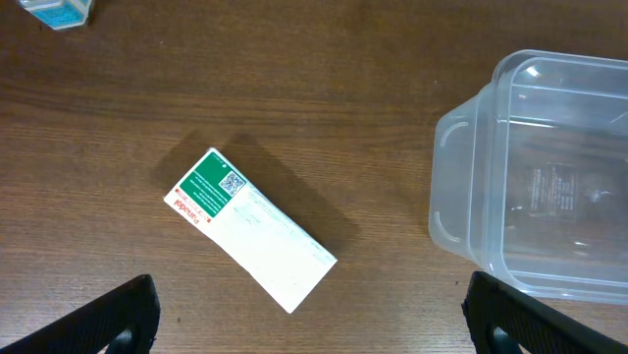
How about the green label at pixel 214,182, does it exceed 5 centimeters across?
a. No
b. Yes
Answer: a
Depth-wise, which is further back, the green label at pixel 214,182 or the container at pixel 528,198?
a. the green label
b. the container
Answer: b
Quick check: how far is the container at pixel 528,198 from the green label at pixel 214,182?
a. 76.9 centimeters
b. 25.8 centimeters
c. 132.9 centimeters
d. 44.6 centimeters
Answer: b
